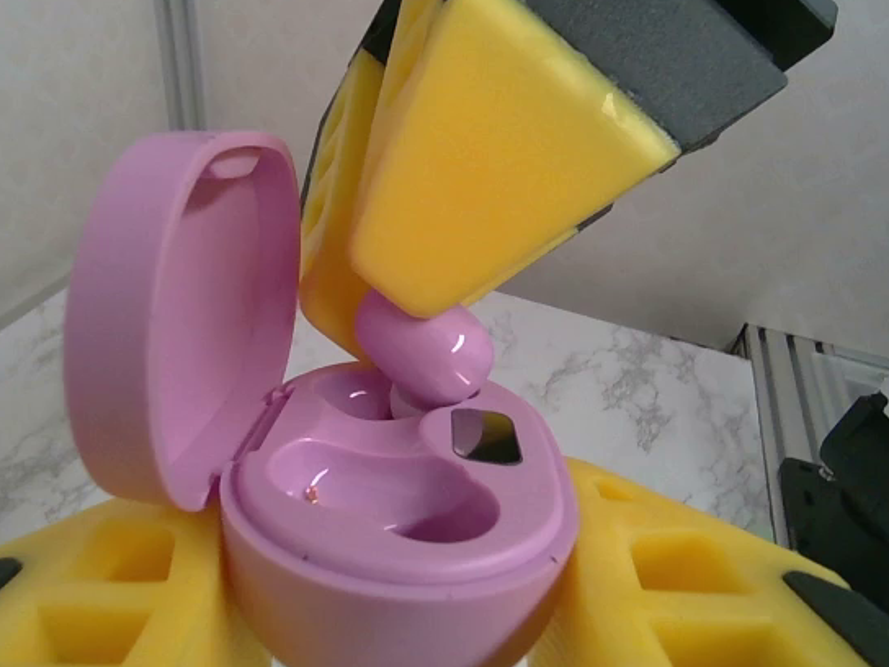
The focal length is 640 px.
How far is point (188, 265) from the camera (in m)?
0.077
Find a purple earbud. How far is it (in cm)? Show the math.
Position in the image: (438, 358)
Edge pixels: (360, 344), (490, 366)
Size in the image = √((490 − 360)² + (366 − 344)²) = 132 px
Physical size ≈ 1.8 cm
Depth = focal length × physical size ÷ size in the image = 640 × 1.8 ÷ 132 = 8.7 cm
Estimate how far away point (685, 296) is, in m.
0.731
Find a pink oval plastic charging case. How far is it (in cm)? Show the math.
Position in the image: (399, 548)
Edge pixels: (93, 210), (517, 659)
Size in the image = √((517 − 93)² + (659 − 210)²) = 618 px
Physical size ≈ 5.6 cm
Depth = focal length × physical size ÷ size in the image = 640 × 5.6 ÷ 618 = 5.8 cm
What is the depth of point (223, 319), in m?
0.090
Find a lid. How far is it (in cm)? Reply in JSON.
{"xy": [185, 278], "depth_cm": 7.7}
